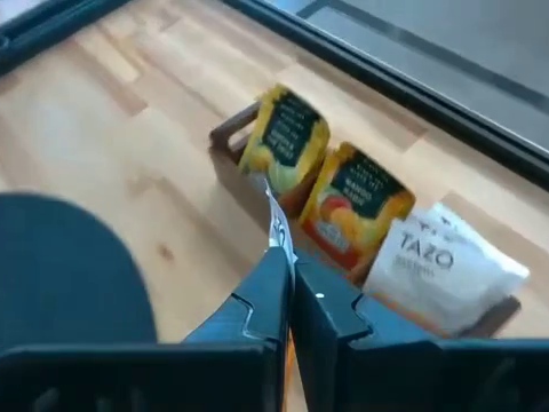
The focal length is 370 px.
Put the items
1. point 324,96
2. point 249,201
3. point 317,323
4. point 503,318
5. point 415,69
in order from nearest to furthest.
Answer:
1. point 317,323
2. point 503,318
3. point 249,201
4. point 324,96
5. point 415,69

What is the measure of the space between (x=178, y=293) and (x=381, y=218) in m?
0.17

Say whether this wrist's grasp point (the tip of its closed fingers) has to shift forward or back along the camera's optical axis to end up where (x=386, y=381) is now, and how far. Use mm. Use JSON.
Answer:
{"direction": "back", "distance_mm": 61}

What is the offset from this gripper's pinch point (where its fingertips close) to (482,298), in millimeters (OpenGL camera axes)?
(124, -40, -127)

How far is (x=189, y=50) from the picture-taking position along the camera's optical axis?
0.47 metres

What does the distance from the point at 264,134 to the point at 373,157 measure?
117 millimetres

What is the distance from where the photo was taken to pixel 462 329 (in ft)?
0.81

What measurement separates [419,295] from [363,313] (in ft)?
0.68

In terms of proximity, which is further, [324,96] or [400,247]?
[324,96]

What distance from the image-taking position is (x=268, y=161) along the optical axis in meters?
0.31

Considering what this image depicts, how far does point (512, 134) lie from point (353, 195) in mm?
191

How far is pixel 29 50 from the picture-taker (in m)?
0.48

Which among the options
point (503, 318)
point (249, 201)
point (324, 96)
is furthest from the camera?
point (324, 96)

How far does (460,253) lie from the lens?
0.776ft

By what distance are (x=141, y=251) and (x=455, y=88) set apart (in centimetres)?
160.0

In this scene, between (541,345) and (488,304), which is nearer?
(541,345)

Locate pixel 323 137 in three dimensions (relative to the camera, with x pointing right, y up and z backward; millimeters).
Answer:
(37, 53, -289)

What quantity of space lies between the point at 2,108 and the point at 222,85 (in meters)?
0.28

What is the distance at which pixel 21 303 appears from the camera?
0.31 meters

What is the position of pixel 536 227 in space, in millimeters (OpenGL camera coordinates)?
(220, -18, -319)

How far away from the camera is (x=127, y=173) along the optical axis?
37.6cm

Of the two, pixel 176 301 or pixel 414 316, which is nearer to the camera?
pixel 414 316

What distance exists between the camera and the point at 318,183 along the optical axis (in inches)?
11.49

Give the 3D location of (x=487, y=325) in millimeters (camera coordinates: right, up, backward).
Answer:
(125, -70, -223)

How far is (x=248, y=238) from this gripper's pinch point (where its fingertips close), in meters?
0.22

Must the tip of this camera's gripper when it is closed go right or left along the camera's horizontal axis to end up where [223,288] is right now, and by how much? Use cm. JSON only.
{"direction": "left", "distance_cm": 4.8}

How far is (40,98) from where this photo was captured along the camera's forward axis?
0.44m
